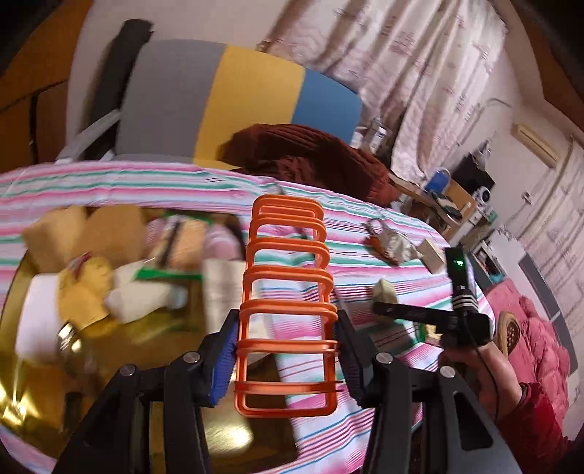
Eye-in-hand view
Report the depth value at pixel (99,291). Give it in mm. approximately 153 millimeters
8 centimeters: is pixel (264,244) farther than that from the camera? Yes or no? yes
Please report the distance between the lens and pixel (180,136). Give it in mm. approximately 768 millimeters
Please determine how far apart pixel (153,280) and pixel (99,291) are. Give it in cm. approximately 6.0 centimeters
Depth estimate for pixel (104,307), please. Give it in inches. approximately 6.2 inches
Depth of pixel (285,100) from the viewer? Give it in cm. approximately 82.2 centimeters
